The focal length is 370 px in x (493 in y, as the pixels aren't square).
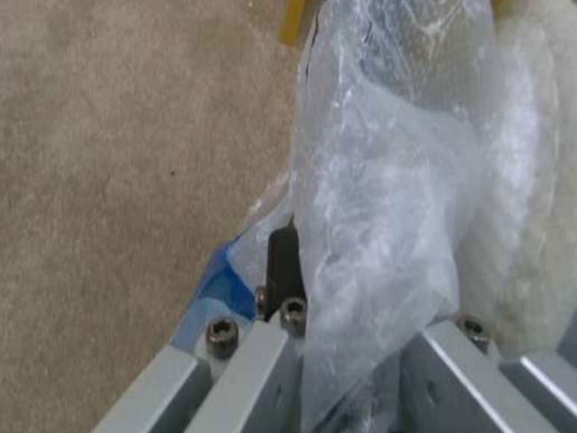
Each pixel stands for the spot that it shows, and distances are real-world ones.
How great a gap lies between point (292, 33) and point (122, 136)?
0.953 ft

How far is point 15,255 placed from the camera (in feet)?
1.170

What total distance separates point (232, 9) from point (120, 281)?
0.383m

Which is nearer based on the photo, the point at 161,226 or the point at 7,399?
the point at 7,399

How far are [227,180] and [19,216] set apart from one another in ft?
0.724

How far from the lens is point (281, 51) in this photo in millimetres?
586

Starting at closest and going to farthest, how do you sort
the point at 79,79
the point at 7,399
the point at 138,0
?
the point at 7,399
the point at 79,79
the point at 138,0

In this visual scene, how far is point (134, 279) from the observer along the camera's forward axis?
378mm

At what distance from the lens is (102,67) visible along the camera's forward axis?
480mm

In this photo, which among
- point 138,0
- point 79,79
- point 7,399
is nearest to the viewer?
point 7,399

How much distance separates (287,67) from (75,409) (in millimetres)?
437

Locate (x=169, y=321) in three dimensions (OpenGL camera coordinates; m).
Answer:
(-0.121, -0.080, -0.371)

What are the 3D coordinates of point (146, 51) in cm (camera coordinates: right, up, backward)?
(-19.8, 17.2, -51.2)

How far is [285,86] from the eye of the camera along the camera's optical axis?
55.5 centimetres

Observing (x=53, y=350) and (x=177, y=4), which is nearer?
(x=53, y=350)

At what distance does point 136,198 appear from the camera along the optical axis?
1.367 ft

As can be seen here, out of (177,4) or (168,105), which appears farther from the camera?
(177,4)

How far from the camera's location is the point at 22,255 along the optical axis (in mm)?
359

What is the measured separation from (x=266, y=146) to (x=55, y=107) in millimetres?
259

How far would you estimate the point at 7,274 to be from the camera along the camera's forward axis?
1.141 ft

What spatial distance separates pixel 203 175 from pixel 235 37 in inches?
8.21

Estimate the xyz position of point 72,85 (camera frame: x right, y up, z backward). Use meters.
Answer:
(-0.270, 0.123, -0.457)

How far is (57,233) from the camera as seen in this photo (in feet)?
1.236
